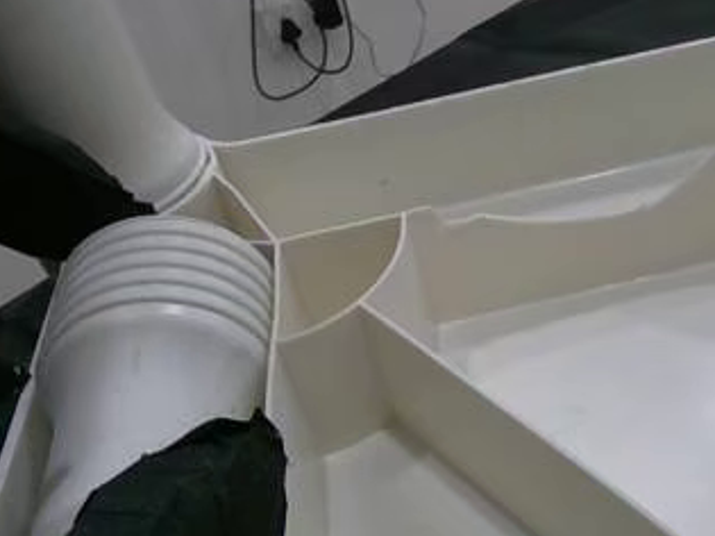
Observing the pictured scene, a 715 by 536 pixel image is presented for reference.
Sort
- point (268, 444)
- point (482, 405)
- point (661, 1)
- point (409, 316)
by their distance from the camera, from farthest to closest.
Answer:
point (661, 1), point (409, 316), point (482, 405), point (268, 444)

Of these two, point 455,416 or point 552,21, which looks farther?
point 552,21

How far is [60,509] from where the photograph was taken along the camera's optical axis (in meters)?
0.176

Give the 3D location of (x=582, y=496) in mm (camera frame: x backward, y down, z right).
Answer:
(-147, 38, 37)

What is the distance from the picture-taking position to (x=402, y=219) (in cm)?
21.7

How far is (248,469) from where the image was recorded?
0.095 meters

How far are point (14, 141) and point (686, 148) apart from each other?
16.4 cm

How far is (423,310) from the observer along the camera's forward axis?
0.225m

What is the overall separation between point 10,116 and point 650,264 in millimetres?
148

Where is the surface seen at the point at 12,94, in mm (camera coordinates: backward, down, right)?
(-230, -39, -78)

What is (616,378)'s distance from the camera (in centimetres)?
19.7

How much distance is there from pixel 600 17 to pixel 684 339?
191 mm

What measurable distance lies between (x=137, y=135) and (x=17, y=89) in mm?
28

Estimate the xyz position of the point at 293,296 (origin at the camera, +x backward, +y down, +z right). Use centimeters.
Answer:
(-21.9, 0.7, -1.4)

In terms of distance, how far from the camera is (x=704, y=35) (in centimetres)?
31.6

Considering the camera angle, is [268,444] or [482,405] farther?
[482,405]

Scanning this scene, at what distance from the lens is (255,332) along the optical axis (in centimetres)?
20.3

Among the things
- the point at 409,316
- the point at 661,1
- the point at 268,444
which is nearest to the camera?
the point at 268,444

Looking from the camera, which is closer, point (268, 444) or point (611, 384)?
point (268, 444)

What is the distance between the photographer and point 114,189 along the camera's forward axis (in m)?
0.210

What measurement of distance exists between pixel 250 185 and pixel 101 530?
182 mm

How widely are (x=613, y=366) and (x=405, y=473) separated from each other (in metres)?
0.053

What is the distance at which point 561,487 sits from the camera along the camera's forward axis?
0.152 meters
